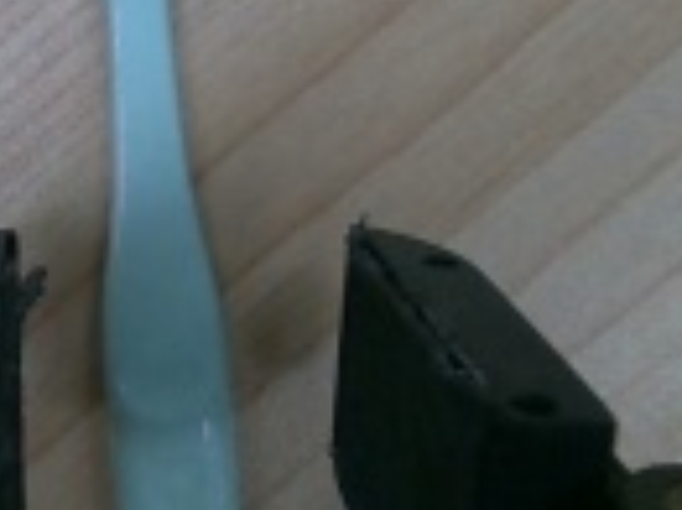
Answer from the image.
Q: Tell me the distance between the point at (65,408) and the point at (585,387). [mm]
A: ~60 mm.
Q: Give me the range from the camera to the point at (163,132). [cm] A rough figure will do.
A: ~11 cm.
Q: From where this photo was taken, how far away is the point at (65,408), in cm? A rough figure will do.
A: ~12 cm.
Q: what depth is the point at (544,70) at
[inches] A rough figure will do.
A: ~5 in.
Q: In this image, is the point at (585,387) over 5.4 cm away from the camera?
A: Yes.
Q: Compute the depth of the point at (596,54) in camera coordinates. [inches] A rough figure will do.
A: ~5 in.
